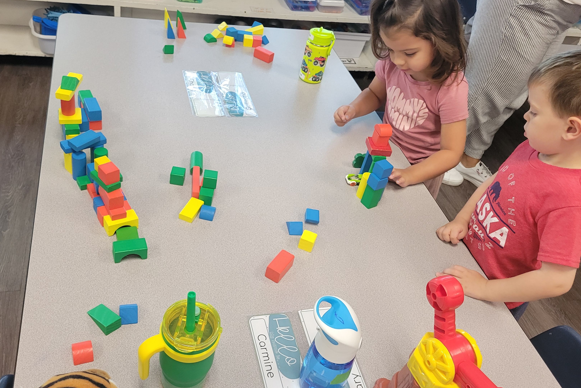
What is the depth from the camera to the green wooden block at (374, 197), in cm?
99.3
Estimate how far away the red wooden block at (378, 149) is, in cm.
103.0
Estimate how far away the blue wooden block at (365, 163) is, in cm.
106.6
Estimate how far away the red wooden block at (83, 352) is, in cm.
64.2
